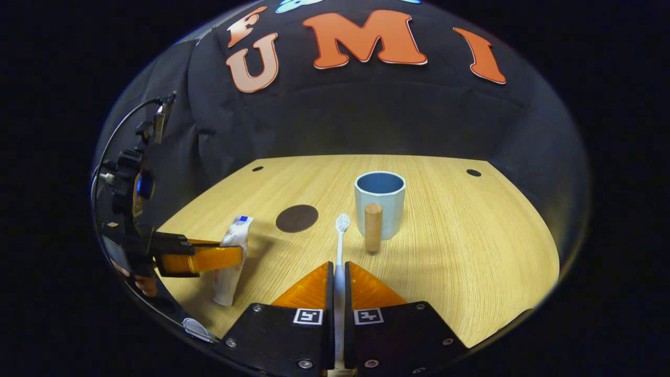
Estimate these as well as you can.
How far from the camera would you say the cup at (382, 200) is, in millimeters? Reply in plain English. In camera coordinates, the cup at (382, 200) has a depth of 211 mm.
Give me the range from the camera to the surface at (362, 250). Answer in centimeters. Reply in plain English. Seen from the camera, the surface at (362, 250) lies at a depth of 24.0 cm.
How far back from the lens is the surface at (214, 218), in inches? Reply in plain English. The surface at (214, 218) sits 14.0 in from the camera.
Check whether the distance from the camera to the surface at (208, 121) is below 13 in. no
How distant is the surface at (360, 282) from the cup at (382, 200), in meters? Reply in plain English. The segment joining the cup at (382, 200) and the surface at (360, 282) has a length of 0.129 m.
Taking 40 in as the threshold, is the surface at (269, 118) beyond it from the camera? no
